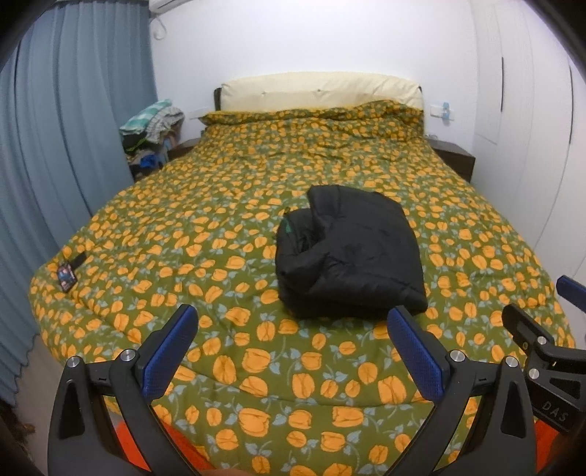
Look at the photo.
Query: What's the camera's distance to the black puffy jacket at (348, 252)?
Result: 0.33 metres
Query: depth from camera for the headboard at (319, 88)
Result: 1.35 metres
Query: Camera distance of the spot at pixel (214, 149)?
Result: 1.33 metres
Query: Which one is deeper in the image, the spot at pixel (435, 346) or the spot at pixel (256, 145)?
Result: The spot at pixel (256, 145)
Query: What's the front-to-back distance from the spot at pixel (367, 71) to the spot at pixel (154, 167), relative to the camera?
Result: 0.37 metres
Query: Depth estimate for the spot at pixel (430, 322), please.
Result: 0.35 metres
